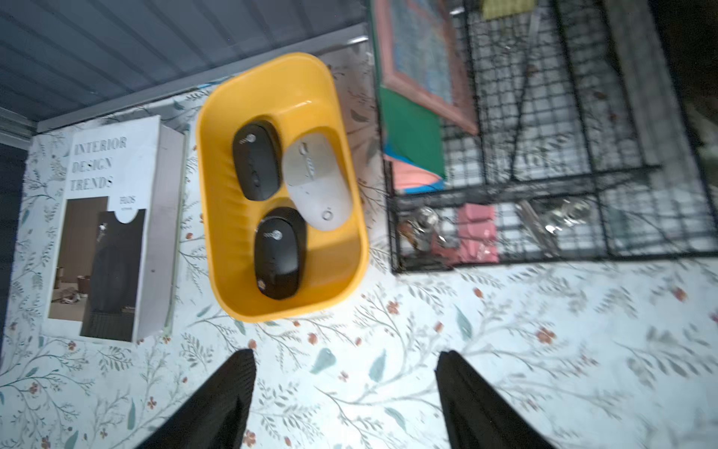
What's the range from the camera to the surface at [324, 228], in centimetres? Format: JSON -> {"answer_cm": 27.0}
What's the camera's distance to the surface at [613, 52], in centimetres? Format: JSON -> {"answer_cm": 24.7}
Give me the depth of the surface at [62, 268]. (in centimetres) Format: JSON -> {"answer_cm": 33.9}
What's the depth to the surface at [243, 103], in centimetres? Format: JSON -> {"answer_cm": 28.8}
Report the depth value at the surface at [573, 183]. (in centimetres) Format: JSON -> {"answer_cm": 24.1}
what is distance of the surface at [462, 134] to the camera
(in centimetres) Format: JSON -> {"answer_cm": 27.3}
